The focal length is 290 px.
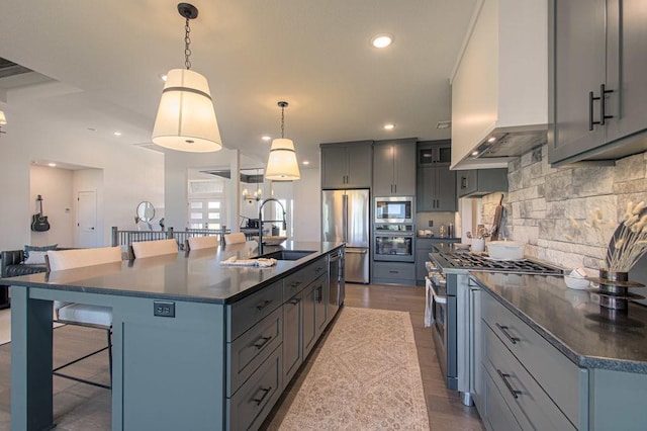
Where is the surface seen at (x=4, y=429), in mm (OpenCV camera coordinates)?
(-1834, 1230, 1695)

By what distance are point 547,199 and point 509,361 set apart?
1380 millimetres

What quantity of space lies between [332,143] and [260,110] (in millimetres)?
1989

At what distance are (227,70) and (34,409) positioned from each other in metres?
2.89

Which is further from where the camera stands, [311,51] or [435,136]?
[435,136]

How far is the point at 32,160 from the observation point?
5.66m

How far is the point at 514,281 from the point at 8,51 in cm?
430

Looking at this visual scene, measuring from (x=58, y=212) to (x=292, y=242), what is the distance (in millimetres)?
7025

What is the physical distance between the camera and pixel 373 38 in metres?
2.42

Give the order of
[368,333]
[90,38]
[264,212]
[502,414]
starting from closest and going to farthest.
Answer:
[502,414]
[90,38]
[368,333]
[264,212]

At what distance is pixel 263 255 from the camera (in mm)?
2646

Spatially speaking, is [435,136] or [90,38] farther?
[435,136]

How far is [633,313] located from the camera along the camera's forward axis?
109cm

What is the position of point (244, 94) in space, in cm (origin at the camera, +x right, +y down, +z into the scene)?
(-94, -143, 350)

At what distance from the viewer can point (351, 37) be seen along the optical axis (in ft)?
7.86

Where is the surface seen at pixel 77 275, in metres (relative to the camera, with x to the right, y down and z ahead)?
(-1.36, 0.33, 1.63)

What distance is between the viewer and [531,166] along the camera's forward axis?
2355 millimetres

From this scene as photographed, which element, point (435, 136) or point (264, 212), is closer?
point (435, 136)

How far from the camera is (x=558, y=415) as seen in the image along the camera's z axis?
2.88ft

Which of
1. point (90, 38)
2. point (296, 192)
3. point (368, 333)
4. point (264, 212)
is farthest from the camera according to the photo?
point (264, 212)

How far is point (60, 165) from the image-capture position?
6.67 m

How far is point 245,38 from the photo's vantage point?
2.40 m

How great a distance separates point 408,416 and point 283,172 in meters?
2.48
